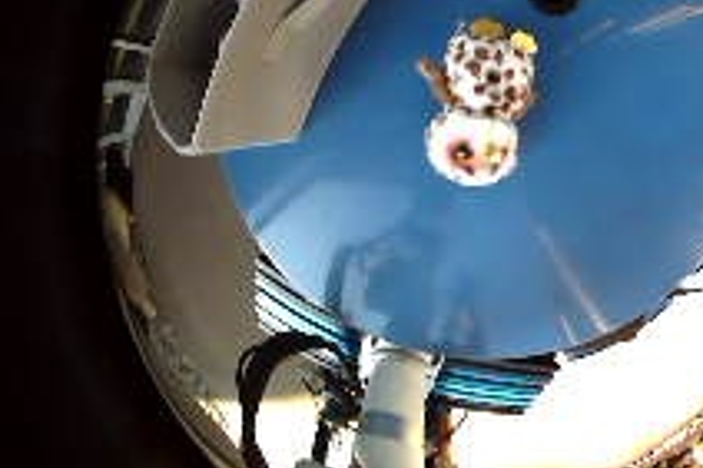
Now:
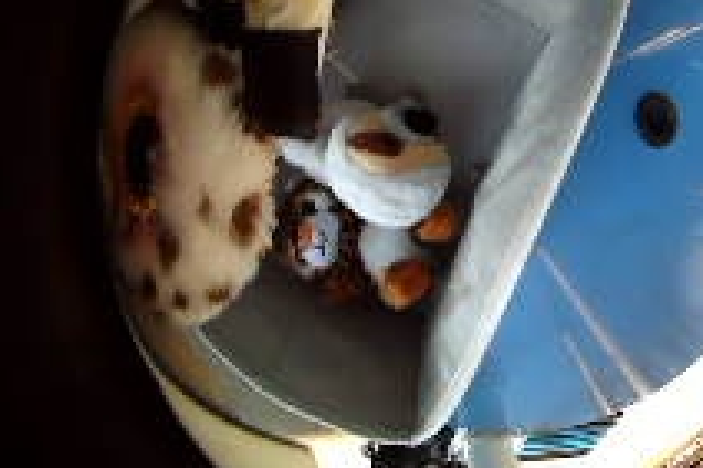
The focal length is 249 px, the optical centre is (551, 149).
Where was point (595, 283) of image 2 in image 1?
hidden
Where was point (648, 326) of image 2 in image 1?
[557, 229]
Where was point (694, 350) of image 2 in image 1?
[640, 292]
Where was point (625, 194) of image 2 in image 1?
hidden
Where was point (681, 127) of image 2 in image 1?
[586, 1]
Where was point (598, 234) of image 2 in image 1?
hidden
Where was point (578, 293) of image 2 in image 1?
hidden
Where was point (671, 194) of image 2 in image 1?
[573, 64]
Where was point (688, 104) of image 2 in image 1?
out of view
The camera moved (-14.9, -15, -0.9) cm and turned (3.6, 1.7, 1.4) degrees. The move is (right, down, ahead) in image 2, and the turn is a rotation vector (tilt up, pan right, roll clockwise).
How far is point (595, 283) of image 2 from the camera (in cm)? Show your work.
Same point in image 1: hidden, so can't triangulate
Estimated depth ≈ 28.6 cm
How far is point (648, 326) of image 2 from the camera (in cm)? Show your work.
Same point in image 1: (557, 229)
Lens distortion: too large to triangulate
Estimated depth ≈ 32.3 cm
